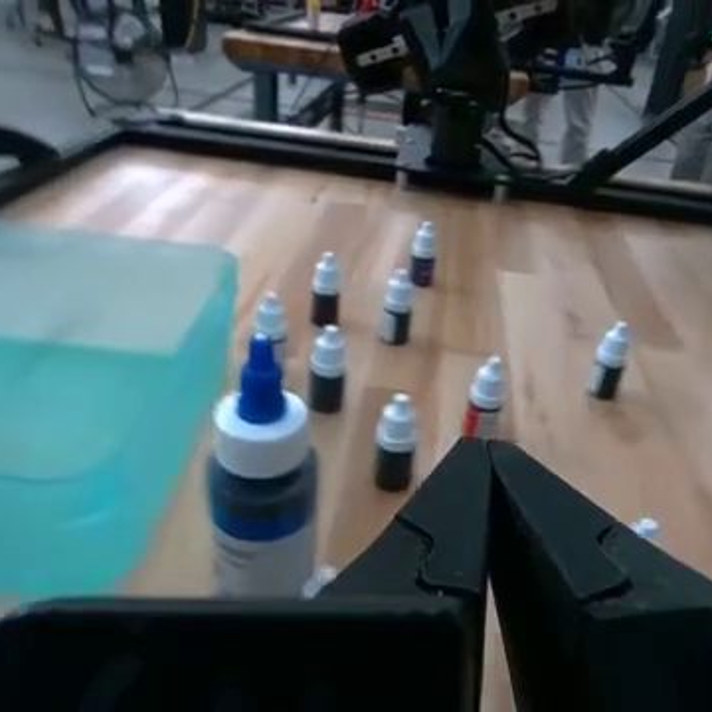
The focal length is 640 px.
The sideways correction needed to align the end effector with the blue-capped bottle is 6.1 centimeters to the left.
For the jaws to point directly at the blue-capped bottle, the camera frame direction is down.
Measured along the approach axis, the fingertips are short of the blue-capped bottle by 6.4 centimeters.
